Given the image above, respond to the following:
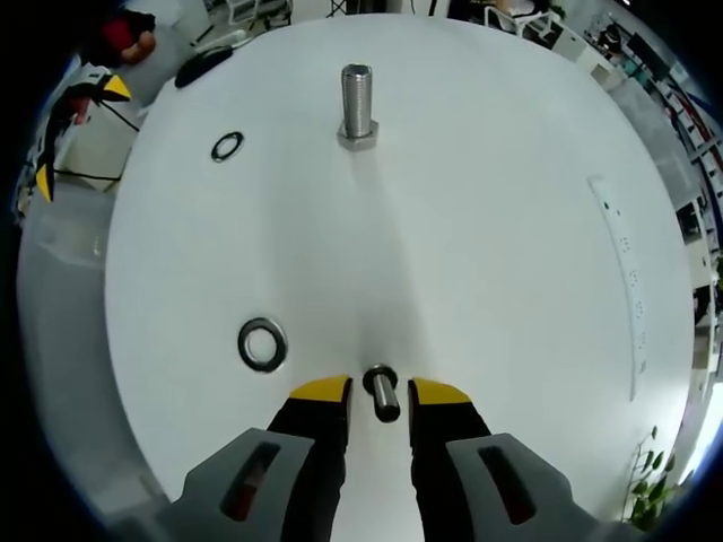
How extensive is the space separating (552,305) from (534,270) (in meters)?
0.033

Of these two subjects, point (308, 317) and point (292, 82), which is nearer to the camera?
point (308, 317)

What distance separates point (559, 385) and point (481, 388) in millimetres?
83

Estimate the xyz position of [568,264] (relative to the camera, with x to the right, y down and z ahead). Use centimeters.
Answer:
(17.2, -1.0, 15.5)

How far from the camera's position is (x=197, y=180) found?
0.160m

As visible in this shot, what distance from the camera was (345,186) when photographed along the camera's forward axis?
0.159m

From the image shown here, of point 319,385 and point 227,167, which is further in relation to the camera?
point 227,167

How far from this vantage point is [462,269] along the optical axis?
0.151m

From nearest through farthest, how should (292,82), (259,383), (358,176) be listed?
1. (259,383)
2. (358,176)
3. (292,82)

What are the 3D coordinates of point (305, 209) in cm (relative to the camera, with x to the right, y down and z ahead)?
(-4.4, -4.5, 15.6)

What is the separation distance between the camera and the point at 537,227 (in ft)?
0.524

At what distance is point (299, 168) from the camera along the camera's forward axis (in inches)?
6.37

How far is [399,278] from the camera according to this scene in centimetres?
14.9

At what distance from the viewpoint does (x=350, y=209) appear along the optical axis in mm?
156

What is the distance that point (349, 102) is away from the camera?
0.407 ft

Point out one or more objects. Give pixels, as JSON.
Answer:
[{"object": "small bolt", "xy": [381, 393]}]

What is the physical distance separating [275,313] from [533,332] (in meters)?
0.182

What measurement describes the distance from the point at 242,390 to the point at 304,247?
10.6 cm
